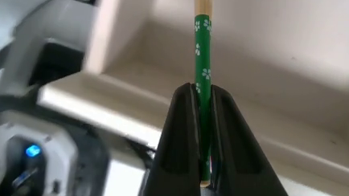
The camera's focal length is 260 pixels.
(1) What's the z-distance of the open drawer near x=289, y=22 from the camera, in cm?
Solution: About 35.1 cm.
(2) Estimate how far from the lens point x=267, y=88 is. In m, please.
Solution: Estimated at 0.381 m.
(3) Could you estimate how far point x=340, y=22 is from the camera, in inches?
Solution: Around 13.3 in.
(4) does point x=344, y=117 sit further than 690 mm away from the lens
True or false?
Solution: false
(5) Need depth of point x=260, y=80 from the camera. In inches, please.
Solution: Maybe 14.9 in.
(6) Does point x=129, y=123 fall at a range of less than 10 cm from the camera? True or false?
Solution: false
